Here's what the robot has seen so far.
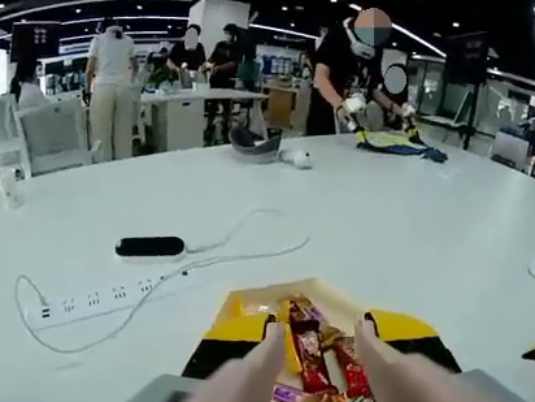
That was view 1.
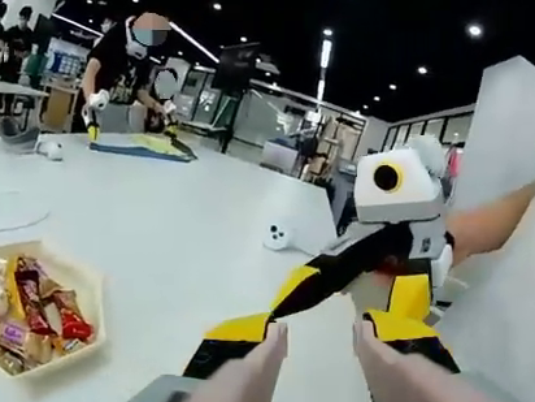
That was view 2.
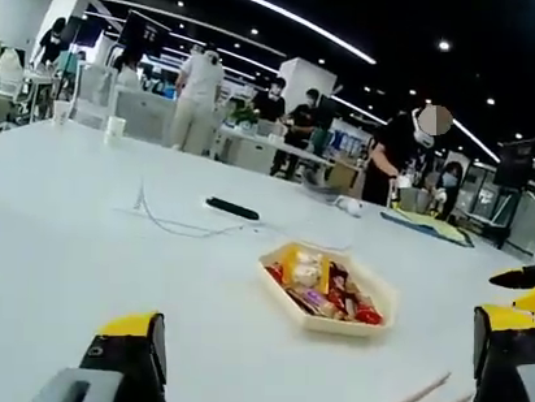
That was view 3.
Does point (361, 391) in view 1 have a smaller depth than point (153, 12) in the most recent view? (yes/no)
Yes.
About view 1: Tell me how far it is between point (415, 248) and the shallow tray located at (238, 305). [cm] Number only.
34.5
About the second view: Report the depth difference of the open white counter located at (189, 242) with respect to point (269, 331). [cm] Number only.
42.3
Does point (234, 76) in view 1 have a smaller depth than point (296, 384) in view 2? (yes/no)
No.
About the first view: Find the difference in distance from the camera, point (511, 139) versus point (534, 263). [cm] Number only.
294.9
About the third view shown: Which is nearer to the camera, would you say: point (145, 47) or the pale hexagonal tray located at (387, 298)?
pale hexagonal tray located at (387, 298)
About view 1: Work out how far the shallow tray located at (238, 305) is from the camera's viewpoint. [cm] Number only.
30.2
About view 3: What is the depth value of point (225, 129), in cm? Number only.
284.6
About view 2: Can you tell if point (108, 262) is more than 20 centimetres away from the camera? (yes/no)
Yes.
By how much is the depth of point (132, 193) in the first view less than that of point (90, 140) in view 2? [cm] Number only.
37.0
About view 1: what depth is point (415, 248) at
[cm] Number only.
45.5
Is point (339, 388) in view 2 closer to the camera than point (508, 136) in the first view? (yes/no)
Yes.
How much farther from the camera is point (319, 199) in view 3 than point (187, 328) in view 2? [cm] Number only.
68.3
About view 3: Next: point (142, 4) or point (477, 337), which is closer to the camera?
point (477, 337)
